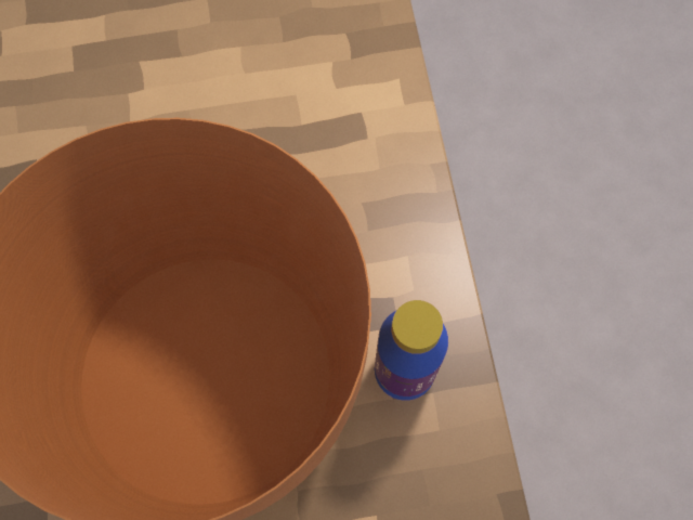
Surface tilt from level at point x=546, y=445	0 degrees
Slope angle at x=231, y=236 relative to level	74 degrees
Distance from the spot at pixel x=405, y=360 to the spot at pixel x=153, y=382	20.1 cm
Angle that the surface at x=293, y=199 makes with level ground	87 degrees
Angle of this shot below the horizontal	70 degrees
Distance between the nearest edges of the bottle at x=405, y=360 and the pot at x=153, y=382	1.1 cm
